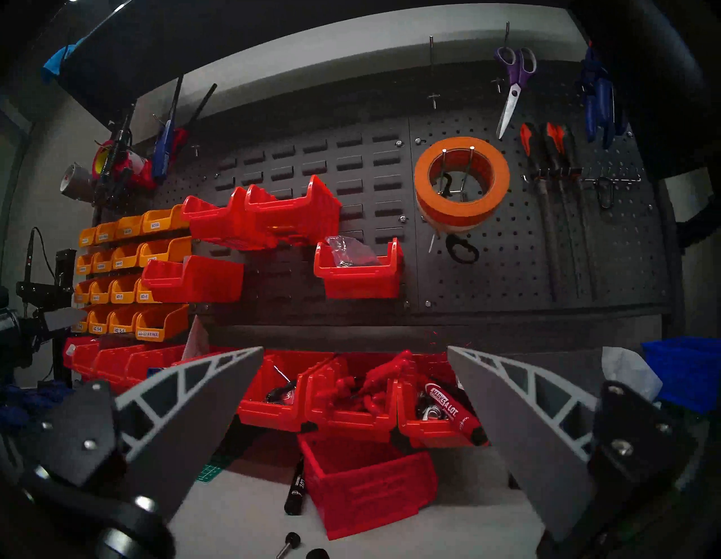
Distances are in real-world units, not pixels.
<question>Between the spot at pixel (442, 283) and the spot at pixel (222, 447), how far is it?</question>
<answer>18.0 inches</answer>
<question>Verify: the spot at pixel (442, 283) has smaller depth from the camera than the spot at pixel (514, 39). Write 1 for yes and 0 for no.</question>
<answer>1</answer>
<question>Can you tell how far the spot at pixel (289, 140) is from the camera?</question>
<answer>22.4 inches</answer>
